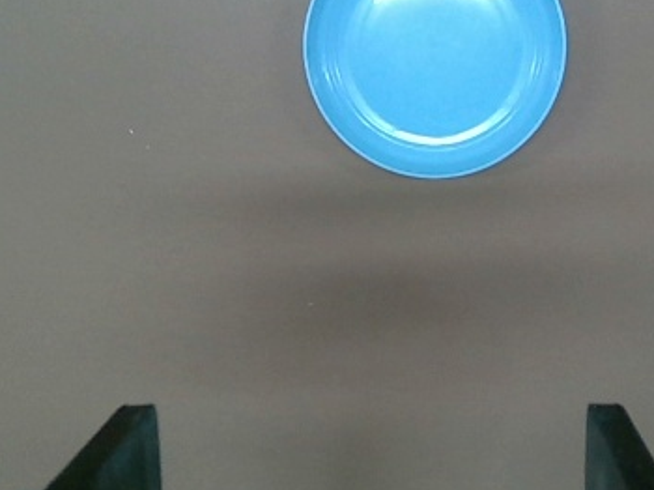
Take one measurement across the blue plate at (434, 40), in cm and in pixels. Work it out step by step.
Actual span ≈ 19.5 cm
Edge pixels: (305, 45), (565, 45)
Span in the image = 565 − 305 = 260 px
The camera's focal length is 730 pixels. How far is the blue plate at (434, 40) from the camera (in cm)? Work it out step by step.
Depth = focal length × actual span / span in the image = 730 × 19.5 / 260 = 54.8 cm
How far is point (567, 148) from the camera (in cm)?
58.2
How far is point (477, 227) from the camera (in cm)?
59.3
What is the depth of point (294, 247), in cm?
59.6
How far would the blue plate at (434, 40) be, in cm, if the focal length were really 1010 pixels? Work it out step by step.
Depth = focal length × actual span / span in the image = 1010 × 19.5 / 260 = 75.8 cm
